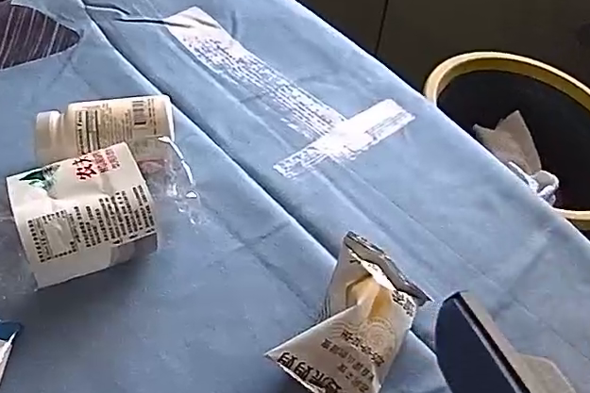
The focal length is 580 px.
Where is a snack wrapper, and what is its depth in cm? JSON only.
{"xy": [342, 358], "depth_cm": 25.0}
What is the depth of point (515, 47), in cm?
82.5
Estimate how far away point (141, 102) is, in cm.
34.7
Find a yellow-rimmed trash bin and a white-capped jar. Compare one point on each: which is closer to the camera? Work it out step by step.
Yellow-rimmed trash bin: at (583, 141), depth ~ 53.1 cm
White-capped jar: at (79, 128), depth ~ 33.3 cm
Comparison: 33.3 < 53.1
Answer: white-capped jar
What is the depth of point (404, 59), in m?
1.033
